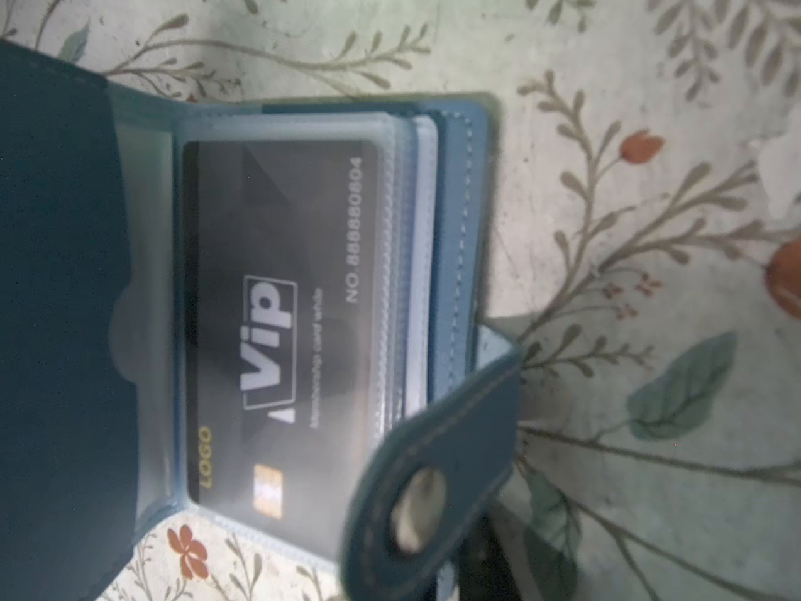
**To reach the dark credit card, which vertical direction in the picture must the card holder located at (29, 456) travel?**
up

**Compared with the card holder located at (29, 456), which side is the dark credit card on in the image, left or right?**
right

